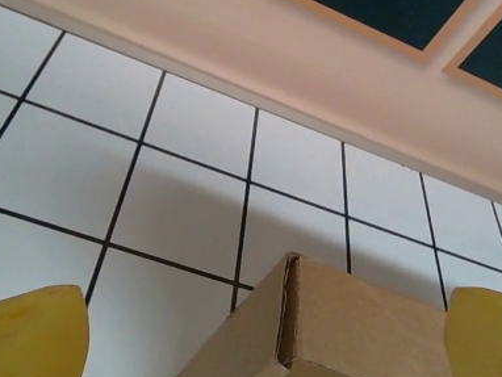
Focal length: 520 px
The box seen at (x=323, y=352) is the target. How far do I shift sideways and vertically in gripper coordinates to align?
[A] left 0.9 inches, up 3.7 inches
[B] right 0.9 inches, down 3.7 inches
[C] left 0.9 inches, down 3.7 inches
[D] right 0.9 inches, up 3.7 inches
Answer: B
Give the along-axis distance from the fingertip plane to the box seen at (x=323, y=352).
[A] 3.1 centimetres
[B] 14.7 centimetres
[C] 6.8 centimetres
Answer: C
